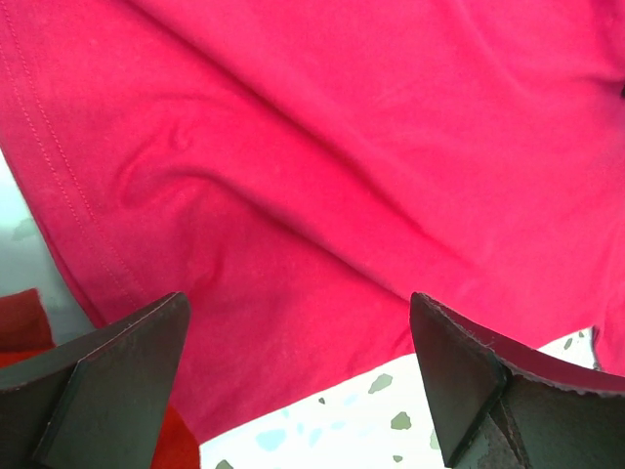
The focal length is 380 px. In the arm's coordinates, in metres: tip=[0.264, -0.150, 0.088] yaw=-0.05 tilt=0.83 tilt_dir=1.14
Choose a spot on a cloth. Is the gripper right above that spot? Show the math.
Cloth: at (298, 165)
Where the gripper would land: (252, 269)
Offset right in the picture ≈ 0.027 m
Offset up in the picture ≈ 0.059 m
Picture right, in the arm's axes = (cos(yaw), sin(yaw)) = (cos(-0.05), sin(-0.05)) = (0.999, -0.050)
Picture up, in the arm's axes = (-sin(yaw), cos(yaw)) = (0.050, 0.999)
Move = offset right · picture right + offset up · picture up = 0.027 · (0.999, -0.050) + 0.059 · (0.050, 0.999) = (0.030, 0.058) m
Target = tip + move = (0.264, -0.150) + (0.030, 0.058) = (0.294, -0.092) m
Distance to move = √(0.030² + 0.058²) = 0.065 m
Lined up (within 0.02 m)? 0.065 ≥ 0.02, so no
